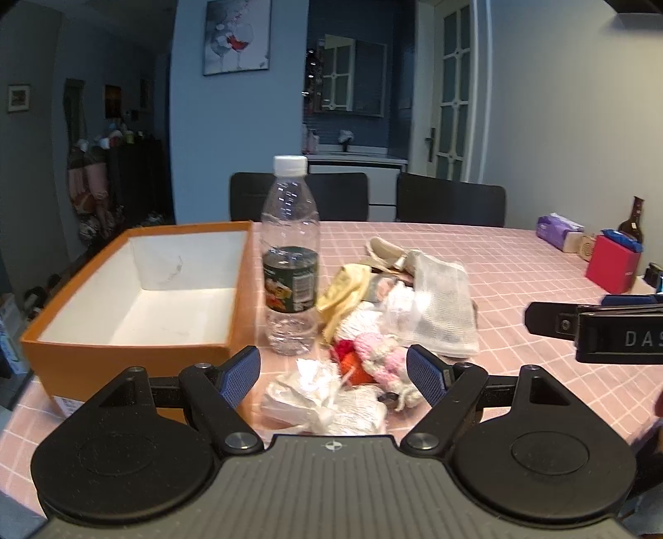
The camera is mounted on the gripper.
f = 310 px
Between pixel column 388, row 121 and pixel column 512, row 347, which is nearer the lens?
pixel column 512, row 347

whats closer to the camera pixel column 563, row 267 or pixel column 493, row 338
pixel column 493, row 338

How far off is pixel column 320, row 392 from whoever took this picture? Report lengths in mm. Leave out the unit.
278

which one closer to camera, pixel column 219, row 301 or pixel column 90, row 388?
pixel column 90, row 388

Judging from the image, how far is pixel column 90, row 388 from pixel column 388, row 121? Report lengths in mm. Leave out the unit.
2819

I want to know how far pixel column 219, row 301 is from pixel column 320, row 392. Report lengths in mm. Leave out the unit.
264

